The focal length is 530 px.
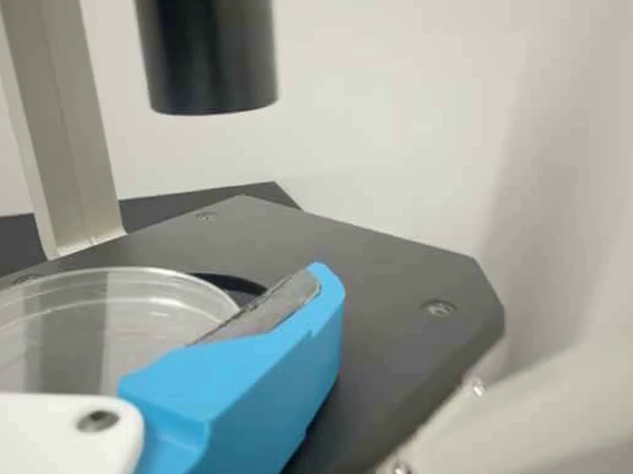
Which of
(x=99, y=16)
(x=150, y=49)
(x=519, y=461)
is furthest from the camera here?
(x=99, y=16)

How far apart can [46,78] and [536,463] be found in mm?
281

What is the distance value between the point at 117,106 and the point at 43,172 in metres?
0.588

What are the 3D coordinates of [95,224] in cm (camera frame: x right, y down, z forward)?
(-13.2, -0.7, 31.4)

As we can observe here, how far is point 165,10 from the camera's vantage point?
174mm

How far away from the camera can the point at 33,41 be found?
10.68 inches

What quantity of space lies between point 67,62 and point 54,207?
0.080 metres

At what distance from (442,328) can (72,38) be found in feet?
0.793

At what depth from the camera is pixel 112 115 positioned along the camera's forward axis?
83.0cm

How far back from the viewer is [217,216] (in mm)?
311

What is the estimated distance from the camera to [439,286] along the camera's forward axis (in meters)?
0.229

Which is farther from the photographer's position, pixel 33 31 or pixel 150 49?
pixel 33 31

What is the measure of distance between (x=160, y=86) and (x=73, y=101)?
0.134 m

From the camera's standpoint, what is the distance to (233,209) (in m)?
0.319

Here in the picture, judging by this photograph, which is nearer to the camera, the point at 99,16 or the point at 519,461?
the point at 519,461

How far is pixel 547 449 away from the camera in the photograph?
0.406ft

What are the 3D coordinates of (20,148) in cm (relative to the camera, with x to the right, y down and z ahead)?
(-16.2, -4.9, 28.8)

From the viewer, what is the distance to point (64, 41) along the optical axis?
28.1 centimetres

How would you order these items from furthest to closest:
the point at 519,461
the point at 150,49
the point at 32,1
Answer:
1. the point at 32,1
2. the point at 150,49
3. the point at 519,461

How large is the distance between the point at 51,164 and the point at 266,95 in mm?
160

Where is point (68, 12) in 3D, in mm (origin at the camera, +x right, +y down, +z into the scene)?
(-132, -119, 280)

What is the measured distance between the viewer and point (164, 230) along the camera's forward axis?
29.0cm

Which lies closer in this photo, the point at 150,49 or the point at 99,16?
the point at 150,49
